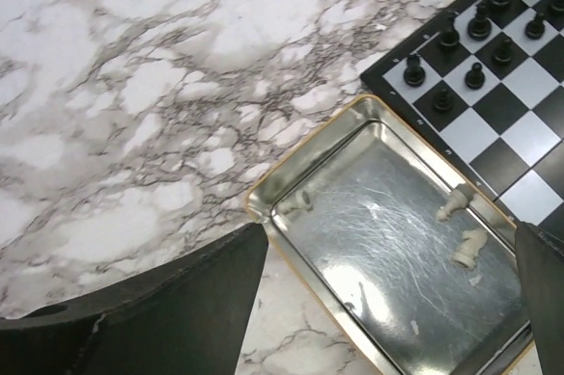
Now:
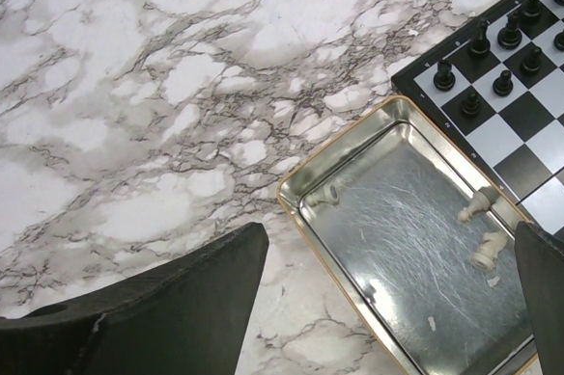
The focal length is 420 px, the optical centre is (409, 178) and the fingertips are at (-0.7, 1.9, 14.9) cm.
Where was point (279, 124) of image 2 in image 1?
[246, 130]
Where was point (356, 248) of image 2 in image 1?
[333, 254]
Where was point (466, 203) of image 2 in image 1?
[444, 202]
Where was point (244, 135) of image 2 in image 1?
[210, 143]
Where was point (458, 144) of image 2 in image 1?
[431, 141]
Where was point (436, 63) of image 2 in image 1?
[404, 58]
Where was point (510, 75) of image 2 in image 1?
[481, 67]
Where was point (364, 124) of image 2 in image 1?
[334, 125]
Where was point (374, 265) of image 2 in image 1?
[352, 271]
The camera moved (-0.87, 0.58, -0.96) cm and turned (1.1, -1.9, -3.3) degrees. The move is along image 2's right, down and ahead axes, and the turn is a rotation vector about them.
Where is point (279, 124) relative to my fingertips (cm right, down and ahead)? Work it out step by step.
Same point in image 1: (246, 130)
Lens distortion: small
Without the rotation = (246, 130) rotated by (-1.1, 1.9, 3.3) degrees = (265, 130)
Disparity in x = 265 − 279 = -14 px
Pixels from centre = 265 − 409 = -144 px
Depth = (focal length × move right − pixels from centre × move ahead) ÷ disparity = (420 × (-0.87) − (-144) × (-0.96)) ÷ (-14) = (-365.4 − 138.24) ÷ (-14) = -503.64 ÷ (-14) = 36.0 cm
Right of the camera = (x − centre x) × depth ÷ focal length = (279 − 409) × 36.0 ÷ 420 = -11.1 cm
Down from the camera = (y − centre y) × depth ÷ focal length = (124 − 178) × 36.0 ÷ 420 = -4.6 cm
From the fingertips = (right, down, depth) − fingertips = (-11.1, -4.6, 36.0) − (-0.7, 1.9, 14.9) = (-10.4, -6.5, 21.1) cm
Between the fingers? no
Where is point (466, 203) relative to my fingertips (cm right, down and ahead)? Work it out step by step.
Same point in image 1: (444, 202)
Lens distortion: small
Without the rotation = (444, 202) rotated by (-1.1, 1.9, 3.3) degrees = (456, 213)
Disparity in x = 456 − 466 = -10 px
Pixels from centre = 456 − 409 = 47 px
Depth = (focal length × move right − pixels from centre × move ahead) ÷ disparity = (420 × (-0.87) − 47 × (-0.96)) ÷ (-10) = (-365.4 − (-45.12)) ÷ (-10) = -320.28 ÷ (-10) = 32.0 cm
Right of the camera = (x − centre x) × depth ÷ focal length = (466 − 409) × 32.0 ÷ 420 = 4.3 cm
Down from the camera = (y − centre y) × depth ÷ focal length = (203 − 178) × 32.0 ÷ 420 = 1.9 cm
From the fingertips = (right, down, depth) − fingertips = (4.3, 1.9, 32.0) − (-0.7, 1.9, 14.9) = (5.0, 0.0, 17.1) cm
Between the fingers? no
